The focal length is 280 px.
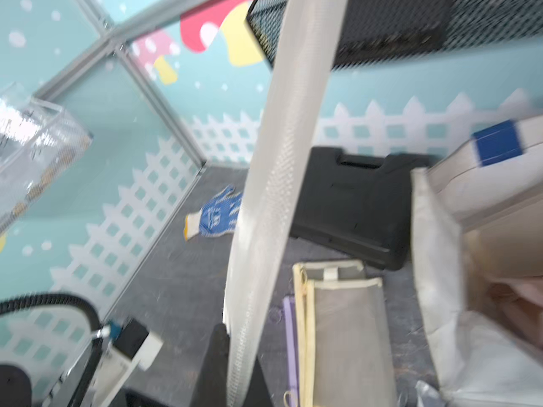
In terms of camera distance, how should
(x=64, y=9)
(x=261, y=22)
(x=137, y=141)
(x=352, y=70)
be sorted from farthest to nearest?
(x=137, y=141) → (x=64, y=9) → (x=352, y=70) → (x=261, y=22)

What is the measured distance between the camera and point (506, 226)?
0.318 m

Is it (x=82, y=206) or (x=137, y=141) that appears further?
(x=137, y=141)

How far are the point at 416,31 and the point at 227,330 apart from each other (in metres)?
0.264

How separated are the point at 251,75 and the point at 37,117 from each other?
16.91 inches

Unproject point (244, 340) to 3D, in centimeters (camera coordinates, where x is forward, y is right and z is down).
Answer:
(7.8, -0.8, 3.4)

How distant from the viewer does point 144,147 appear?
77.7 cm

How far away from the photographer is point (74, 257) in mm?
656

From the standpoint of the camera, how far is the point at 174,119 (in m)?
0.824

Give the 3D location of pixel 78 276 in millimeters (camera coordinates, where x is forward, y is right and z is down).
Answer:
(671, -493, 174)

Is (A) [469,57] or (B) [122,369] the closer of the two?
(B) [122,369]

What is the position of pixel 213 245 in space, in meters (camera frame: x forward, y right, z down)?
(0.677, -0.143, 0.093)

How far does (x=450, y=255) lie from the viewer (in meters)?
0.259

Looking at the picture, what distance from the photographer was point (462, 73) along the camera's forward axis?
43.1 centimetres

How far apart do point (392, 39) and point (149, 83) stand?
0.687 meters

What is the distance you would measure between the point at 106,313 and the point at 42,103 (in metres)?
0.509

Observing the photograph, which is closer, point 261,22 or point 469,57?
point 261,22

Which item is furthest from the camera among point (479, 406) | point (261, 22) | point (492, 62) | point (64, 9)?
point (64, 9)

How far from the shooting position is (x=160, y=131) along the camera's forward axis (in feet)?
2.678

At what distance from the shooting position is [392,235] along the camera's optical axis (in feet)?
1.532

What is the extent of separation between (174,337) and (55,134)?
44.0 centimetres

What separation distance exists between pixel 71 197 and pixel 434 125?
0.774 metres

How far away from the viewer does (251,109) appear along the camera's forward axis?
0.665 m
